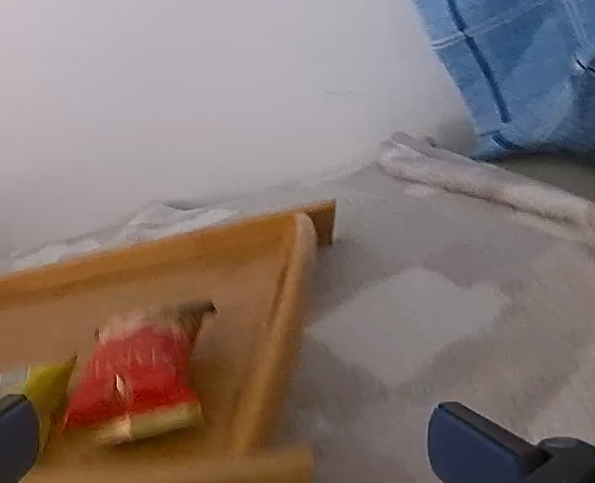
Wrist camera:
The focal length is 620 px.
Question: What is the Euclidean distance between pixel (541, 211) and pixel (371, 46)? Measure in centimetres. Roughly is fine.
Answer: It's about 31 centimetres.

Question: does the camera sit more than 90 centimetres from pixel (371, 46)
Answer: No.

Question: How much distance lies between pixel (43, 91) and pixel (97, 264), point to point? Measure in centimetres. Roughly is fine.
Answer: approx 32 centimetres

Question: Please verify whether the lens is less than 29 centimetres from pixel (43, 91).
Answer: No.

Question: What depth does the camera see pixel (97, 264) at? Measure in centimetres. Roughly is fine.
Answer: Its depth is about 44 centimetres.

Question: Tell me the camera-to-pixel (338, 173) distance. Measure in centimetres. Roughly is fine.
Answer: The depth is 64 centimetres.

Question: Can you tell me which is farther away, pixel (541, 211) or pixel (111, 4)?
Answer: The more distant is pixel (111, 4).

